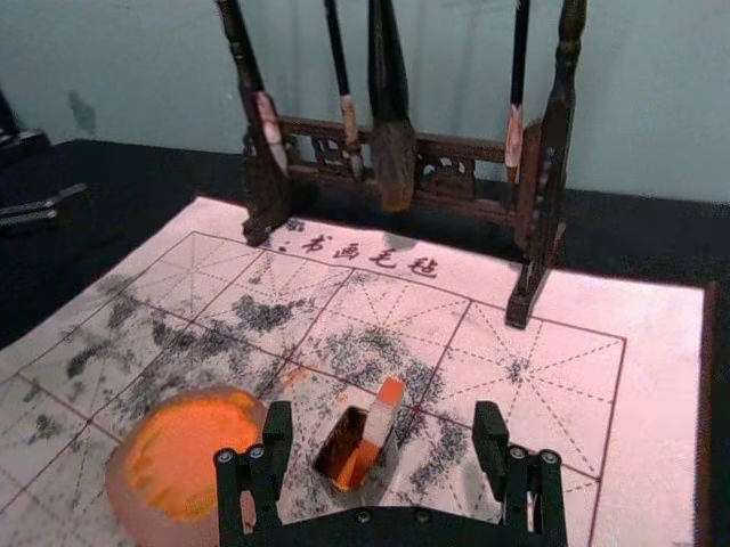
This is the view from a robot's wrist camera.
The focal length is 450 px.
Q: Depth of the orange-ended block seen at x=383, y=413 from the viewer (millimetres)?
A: About 192 mm.
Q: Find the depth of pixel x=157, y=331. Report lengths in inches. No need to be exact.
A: Around 14 in.
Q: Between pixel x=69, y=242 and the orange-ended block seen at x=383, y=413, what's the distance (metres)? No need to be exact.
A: My estimate is 0.46 m.
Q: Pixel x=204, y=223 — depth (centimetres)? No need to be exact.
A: Looks like 47 cm.
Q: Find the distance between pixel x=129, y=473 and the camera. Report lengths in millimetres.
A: 254 mm.
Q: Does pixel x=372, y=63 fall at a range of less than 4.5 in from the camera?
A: No.
